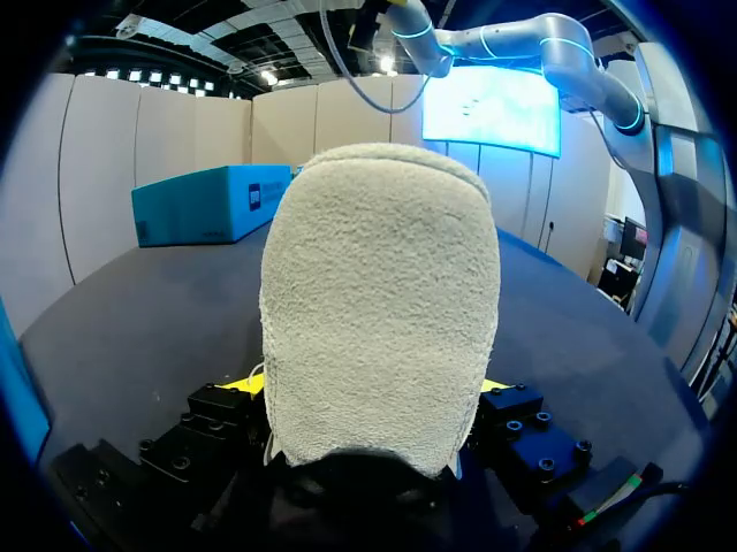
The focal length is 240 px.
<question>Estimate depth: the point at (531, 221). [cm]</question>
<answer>192.7 cm</answer>
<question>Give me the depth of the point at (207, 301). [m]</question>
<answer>0.212 m</answer>
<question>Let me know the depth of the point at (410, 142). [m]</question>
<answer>1.881 m</answer>
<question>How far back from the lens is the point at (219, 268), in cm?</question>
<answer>28.9 cm</answer>
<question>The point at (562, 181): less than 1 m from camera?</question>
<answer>no</answer>
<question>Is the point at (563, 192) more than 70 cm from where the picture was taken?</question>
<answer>yes</answer>
